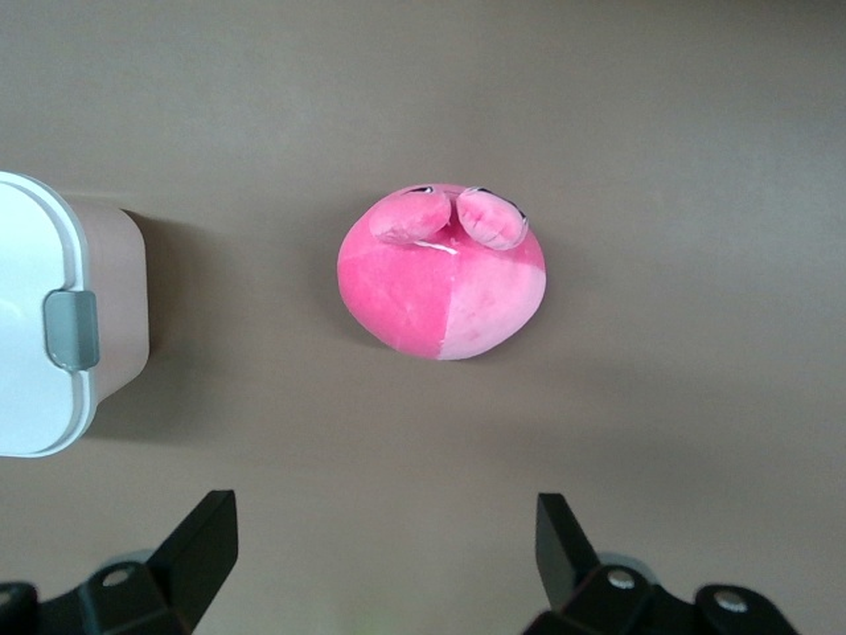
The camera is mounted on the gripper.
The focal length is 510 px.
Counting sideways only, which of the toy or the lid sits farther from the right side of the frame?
the lid
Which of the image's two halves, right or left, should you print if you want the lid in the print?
left
